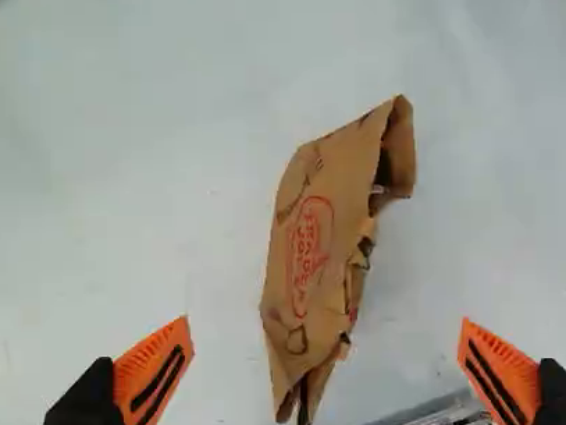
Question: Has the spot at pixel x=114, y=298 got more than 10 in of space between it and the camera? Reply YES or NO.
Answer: YES

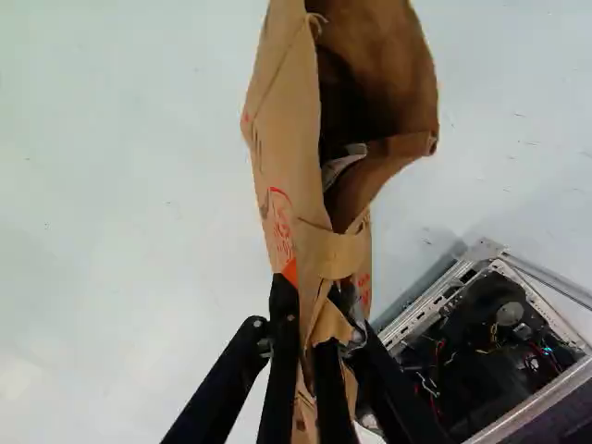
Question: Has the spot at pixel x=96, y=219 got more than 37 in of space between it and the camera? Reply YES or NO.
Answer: NO

